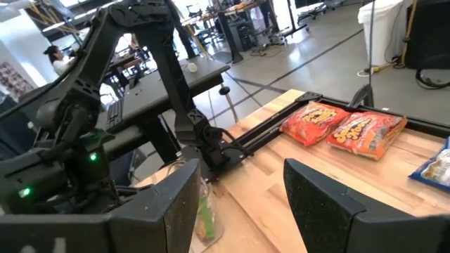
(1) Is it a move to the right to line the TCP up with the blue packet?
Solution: yep
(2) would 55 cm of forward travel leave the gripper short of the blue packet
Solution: nope
